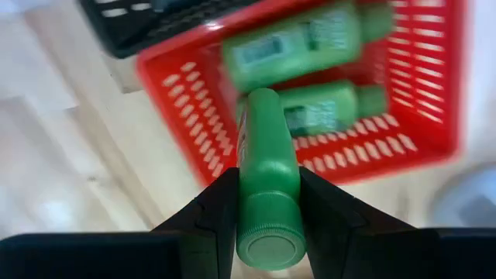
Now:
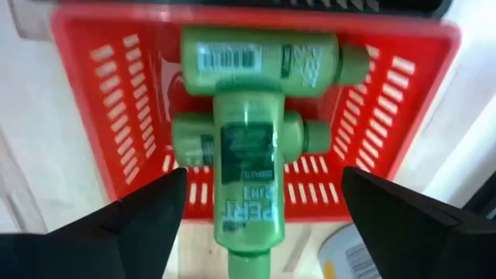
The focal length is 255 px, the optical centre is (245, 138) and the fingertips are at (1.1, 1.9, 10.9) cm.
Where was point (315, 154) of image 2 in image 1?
[375, 114]
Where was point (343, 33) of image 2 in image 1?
out of view
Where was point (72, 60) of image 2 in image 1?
[153, 90]
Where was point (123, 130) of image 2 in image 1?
[200, 134]
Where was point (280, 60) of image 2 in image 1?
[304, 37]
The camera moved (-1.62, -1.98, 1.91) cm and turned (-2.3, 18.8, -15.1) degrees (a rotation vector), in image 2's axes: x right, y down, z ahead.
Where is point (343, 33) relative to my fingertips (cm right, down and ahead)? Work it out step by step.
In image 1: out of view, so can't triangulate
Estimated depth ≈ 13.5 cm
Right of the camera = (x - centre x) * depth / focal length = (343 - 245) * 13.5 / 255 = 5.2 cm
Down from the camera = (y - centre y) * depth / focal length = (33 - 138) * 13.5 / 255 = -5.6 cm
Offset = (right, down, depth) - fingertips = (5.2, -5.6, 13.5) - (1.1, 1.9, 10.9) = (4.1, -7.5, 2.6) cm
If I closed now, would that point be between the fingertips? no
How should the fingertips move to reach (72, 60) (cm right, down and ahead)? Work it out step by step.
In image 1: (153, 90)
Lens distortion: small
Corrected for the turn = (153, 90) rotated by (2.3, -18.8, 15.1) degrees = (63, 30)
Disparity in y = 30 - 60 = -30 px
Pixels from centre = 30 - 138 = -108 px
Depth = (focal length * move down - pixels from centre * move ahead) / disparity = (255 * (-1.98) - (-108) * 1.91) / (-30) = (-504.9 - (-206.28)) / (-30) = -298.62 / (-30) = 10.0 cm
Right of the camera = (x - centre x) * depth / focal length = (72 - 245) * 10.0 / 255 = -6.8 cm
Down from the camera = (y - centre y) * depth / focal length = (60 - 138) * 10.0 / 255 = -3.1 cm
Offset = (right, down, depth) - fingertips = (-6.8, -3.1, 10.0) - (1.1, 1.9, 10.9) = (-7.9, -5.0, -0.9) cm
If I closed now, would that point be between the fingertips? no
